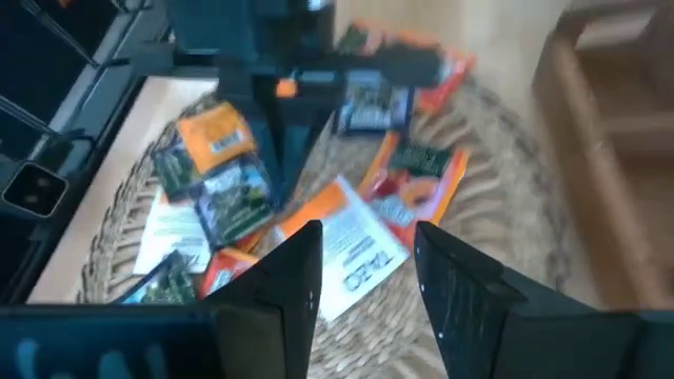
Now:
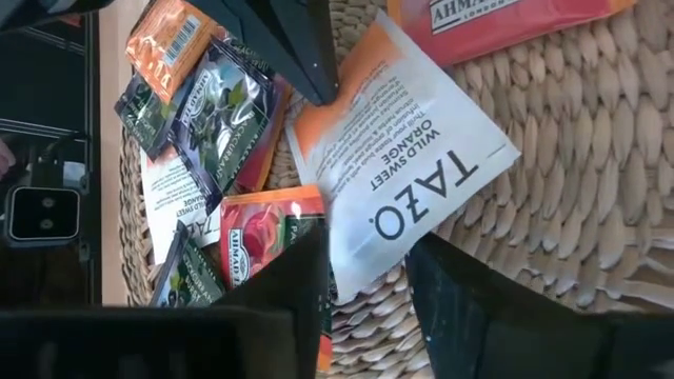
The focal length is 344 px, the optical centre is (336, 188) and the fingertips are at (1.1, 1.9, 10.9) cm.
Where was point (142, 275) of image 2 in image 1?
[104, 279]
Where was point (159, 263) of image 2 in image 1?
[137, 273]
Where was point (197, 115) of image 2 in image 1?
[222, 191]
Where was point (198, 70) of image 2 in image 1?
[230, 164]
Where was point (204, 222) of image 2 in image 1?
[193, 257]
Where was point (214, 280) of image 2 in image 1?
[192, 296]
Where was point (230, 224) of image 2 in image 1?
[221, 266]
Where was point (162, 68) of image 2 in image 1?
[206, 151]
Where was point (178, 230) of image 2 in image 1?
[172, 255]
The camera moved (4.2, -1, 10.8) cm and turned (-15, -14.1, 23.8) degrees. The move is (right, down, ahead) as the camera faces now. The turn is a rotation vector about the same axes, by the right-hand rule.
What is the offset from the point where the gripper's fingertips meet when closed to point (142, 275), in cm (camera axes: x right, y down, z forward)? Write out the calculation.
Same point in image 1: (104, 279)
Lens distortion: small
Without the rotation = (104, 279) rotated by (15, 14.1, -23.8) degrees = (248, 240)
Disparity in x = 248 - 142 = 106 px
Pixels from centre = 248 - 336 = -88 px
Depth = (focal length * move right - pixels from centre * move ahead) / disparity = (344 * 4.2 - (-88) * 10.8) / 106 = (1444.8 - (-950.4)) / 106 = 2395.2 / 106 = 22.6 cm
Right of the camera = (x - centre x) * depth / focal length = (142 - 336) * 22.6 / 344 = -12.7 cm
Down from the camera = (y - centre y) * depth / focal length = (275 - 188) * 22.6 / 344 = 5.7 cm
Offset = (right, down, depth) - fingertips = (-12.7, 5.7, 22.6) - (1.1, 1.9, 10.9) = (-13.8, 3.8, 11.7) cm
Between the fingers? no
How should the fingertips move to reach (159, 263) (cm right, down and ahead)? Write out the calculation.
Same point in image 1: (137, 273)
Lens distortion: small
Without the rotation = (137, 273) rotated by (15, 14.1, -23.8) degrees = (268, 227)
Disparity in x = 268 - 159 = 109 px
Pixels from centre = 268 - 336 = -68 px
Depth = (focal length * move right - pixels from centre * move ahead) / disparity = (344 * 4.2 - (-68) * 10.8) / 109 = (1444.8 - (-734.4)) / 109 = 2179.2 / 109 = 20.0 cm
Right of the camera ≈ -10.5 cm
Down from the camera ≈ 4.4 cm
Offset = (right, down, depth) - fingertips = (-10.5, 4.4, 20.0) - (1.1, 1.9, 10.9) = (-11.6, 2.5, 9.1) cm
Between the fingers? no
